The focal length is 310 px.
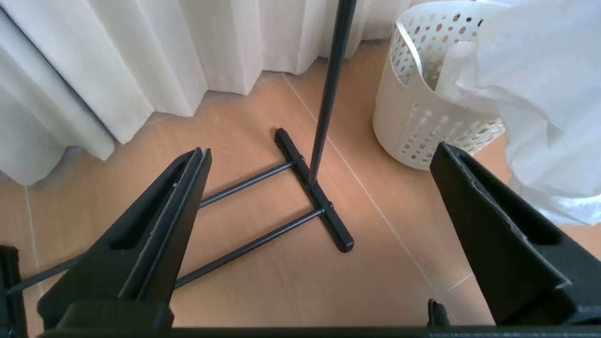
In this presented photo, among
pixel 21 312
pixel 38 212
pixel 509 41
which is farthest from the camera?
pixel 38 212

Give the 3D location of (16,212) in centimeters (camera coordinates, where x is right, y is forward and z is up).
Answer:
(-72.4, 78.9, -11.4)

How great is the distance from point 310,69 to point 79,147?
76.2cm

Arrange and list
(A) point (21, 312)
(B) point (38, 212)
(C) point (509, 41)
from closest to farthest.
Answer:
(C) point (509, 41), (A) point (21, 312), (B) point (38, 212)

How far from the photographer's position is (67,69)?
0.625 metres

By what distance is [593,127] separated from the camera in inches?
15.81

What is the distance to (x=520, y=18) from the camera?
0.443 m

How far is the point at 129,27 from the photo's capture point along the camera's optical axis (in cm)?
64.9

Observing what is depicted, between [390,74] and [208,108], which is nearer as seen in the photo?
[390,74]

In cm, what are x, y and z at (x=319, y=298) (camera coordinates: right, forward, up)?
(5.5, 73.5, -31.2)

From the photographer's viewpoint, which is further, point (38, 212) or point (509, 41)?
point (38, 212)

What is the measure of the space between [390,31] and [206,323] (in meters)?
1.129

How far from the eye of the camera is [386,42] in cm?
117.5

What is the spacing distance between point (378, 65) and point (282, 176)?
0.577m

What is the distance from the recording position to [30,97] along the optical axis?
2.189 feet

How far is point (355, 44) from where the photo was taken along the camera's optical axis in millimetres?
1065

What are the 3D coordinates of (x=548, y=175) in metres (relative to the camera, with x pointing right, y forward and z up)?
(0.382, 0.460, -0.010)

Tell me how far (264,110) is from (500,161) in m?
0.757

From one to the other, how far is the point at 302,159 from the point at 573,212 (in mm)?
588

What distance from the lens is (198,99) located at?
929mm

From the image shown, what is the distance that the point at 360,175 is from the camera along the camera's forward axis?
89.9 centimetres

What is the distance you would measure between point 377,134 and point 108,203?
78.0cm

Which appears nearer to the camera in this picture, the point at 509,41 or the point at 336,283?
the point at 509,41
